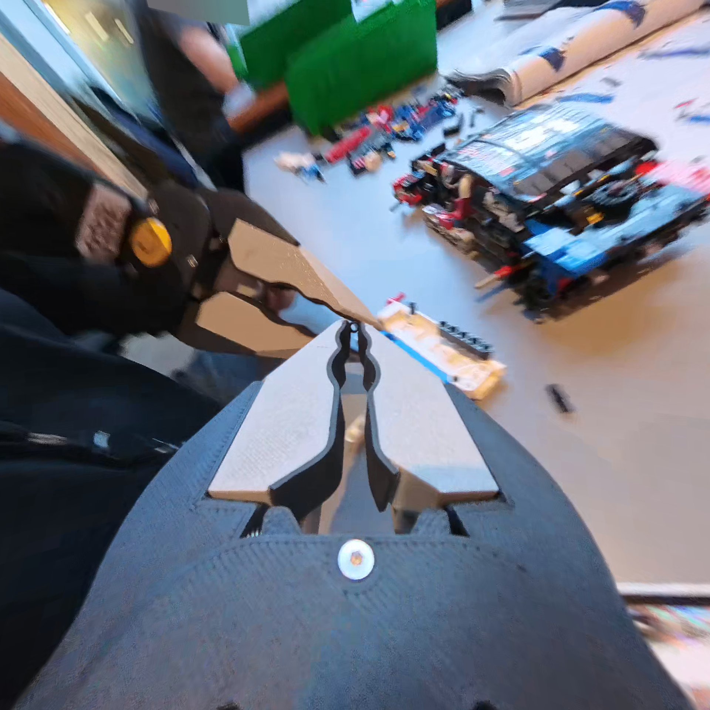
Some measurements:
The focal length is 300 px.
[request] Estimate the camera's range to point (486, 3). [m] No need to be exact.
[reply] 0.69 m
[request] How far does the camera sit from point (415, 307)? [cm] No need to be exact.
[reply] 22 cm
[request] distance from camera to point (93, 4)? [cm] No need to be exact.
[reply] 351 cm
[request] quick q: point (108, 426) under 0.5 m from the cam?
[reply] Yes
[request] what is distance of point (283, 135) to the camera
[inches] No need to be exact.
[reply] 28 in
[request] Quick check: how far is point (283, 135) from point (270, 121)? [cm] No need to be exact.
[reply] 11 cm
